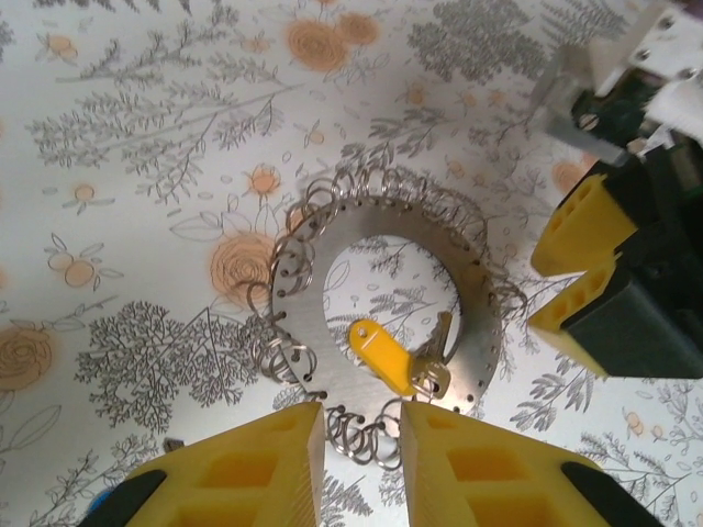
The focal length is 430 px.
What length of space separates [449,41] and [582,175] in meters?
0.153

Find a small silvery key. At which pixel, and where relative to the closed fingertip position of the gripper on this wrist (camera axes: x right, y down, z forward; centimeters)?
(436, 354), offset (4.4, 1.6, 14.7)

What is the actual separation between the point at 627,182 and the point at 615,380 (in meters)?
0.143

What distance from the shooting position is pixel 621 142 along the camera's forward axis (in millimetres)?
152

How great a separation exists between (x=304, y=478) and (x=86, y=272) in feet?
0.570

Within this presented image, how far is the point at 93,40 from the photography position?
24.3cm

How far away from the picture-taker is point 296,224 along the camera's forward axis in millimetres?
243

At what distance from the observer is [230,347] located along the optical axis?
0.683 ft

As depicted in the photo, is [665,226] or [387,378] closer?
[665,226]

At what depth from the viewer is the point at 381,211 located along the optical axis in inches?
10.43

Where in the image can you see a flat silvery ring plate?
(330, 237)

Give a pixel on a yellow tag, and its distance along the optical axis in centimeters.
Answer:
[382, 350], 22.9 centimeters

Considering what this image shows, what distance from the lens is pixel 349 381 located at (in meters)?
0.221

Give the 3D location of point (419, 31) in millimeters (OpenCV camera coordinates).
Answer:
(51, -186, 339)

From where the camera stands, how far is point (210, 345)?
20.6 centimetres

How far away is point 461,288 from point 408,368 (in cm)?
6.4

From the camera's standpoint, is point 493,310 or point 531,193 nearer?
point 493,310

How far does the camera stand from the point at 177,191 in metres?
0.227

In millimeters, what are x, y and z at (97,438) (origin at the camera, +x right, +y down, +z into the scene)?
(-108, 73, 178)
